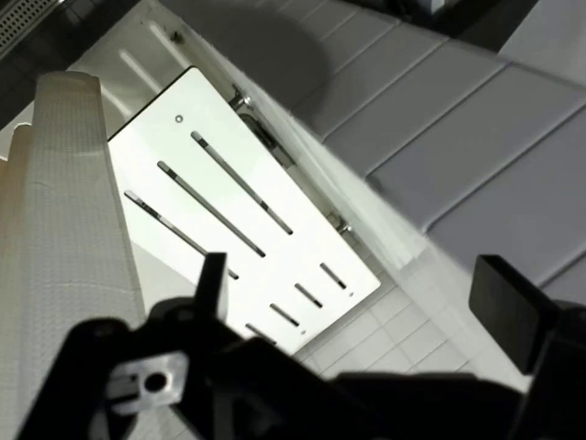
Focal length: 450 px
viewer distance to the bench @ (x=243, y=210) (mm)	1022
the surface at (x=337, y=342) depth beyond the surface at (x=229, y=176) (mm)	428
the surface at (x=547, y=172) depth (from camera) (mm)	293
